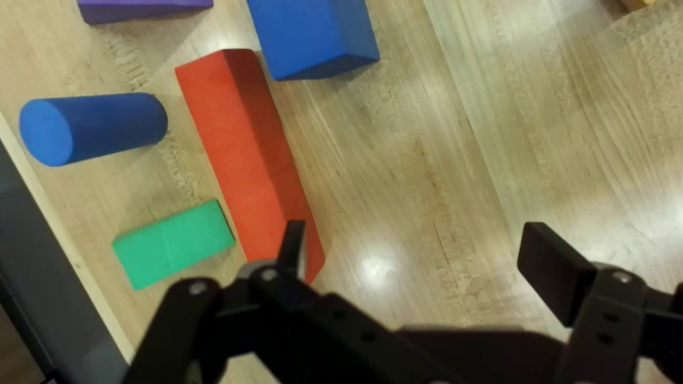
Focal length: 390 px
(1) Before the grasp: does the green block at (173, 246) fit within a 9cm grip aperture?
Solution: yes
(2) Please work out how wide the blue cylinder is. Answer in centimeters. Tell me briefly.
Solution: Just about 3.7cm.
